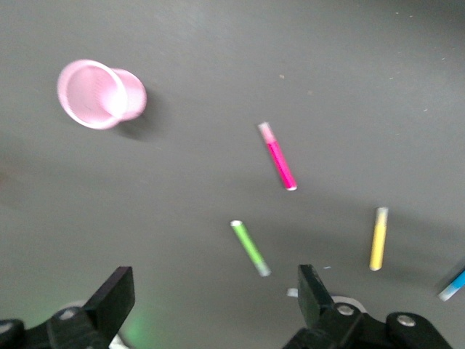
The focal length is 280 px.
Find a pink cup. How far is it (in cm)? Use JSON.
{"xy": [100, 96], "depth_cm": 47.8}
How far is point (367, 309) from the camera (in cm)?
60.0
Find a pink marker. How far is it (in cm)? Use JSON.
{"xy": [289, 182], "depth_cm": 50.8}
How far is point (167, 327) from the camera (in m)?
0.621
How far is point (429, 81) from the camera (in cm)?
46.5
